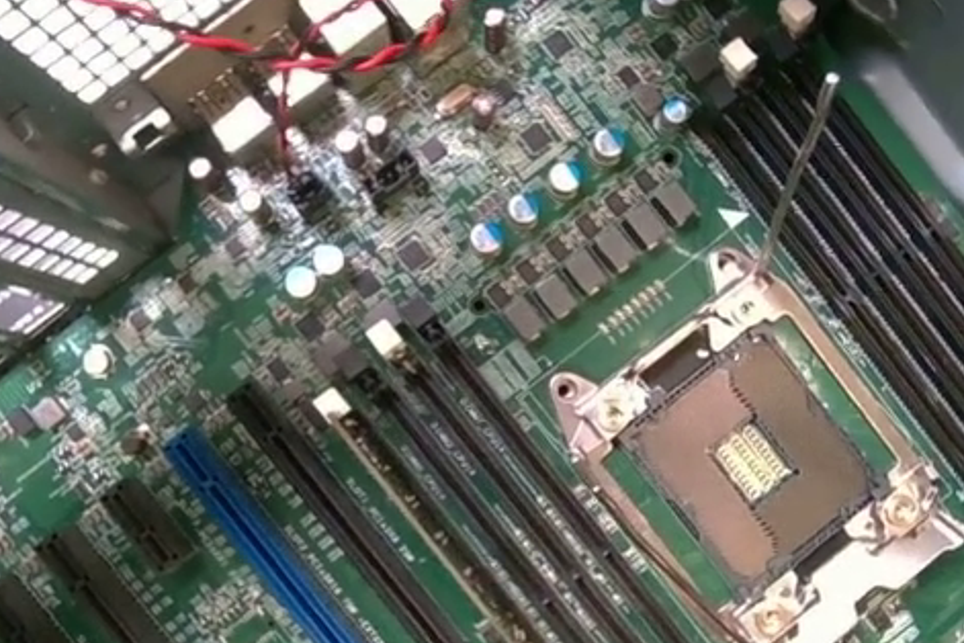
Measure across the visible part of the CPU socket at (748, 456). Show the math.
True span ~ 8.7 cm
Opposite edges: (657, 343), (862, 599)
Span in the image = sqrt((862 - 657)**2 + (599 - 343)**2) = 328 px
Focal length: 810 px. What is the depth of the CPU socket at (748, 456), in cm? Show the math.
Depth = focal length * true span / span in the image = 810 * 8.7 / 328 = 21.5 cm
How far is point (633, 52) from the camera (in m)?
0.222
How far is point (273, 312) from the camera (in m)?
0.216
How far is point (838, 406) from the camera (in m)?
0.223
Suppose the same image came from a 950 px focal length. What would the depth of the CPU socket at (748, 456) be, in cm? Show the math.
Depth = focal length * true span / span in the image = 950 * 8.7 / 328 = 25.2 cm
